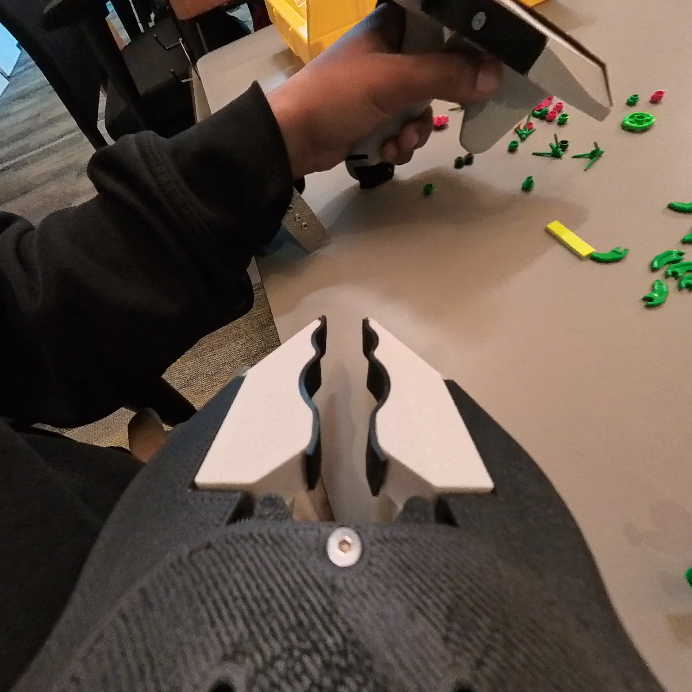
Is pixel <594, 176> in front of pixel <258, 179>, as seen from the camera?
No.
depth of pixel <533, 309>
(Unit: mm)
172 mm.
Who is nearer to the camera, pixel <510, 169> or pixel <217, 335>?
Pixel <510, 169>.
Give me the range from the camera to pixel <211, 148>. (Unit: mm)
162 mm.
